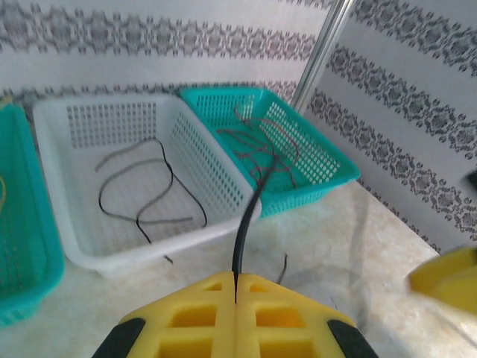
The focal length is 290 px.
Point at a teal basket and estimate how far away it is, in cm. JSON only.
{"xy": [322, 168], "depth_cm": 64.4}
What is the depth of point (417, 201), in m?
0.71
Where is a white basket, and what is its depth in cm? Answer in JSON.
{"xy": [80, 130], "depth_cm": 53.8}
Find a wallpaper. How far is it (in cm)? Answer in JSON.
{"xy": [393, 96], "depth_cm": 70.3}
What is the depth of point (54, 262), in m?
0.30
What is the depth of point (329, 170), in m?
0.63
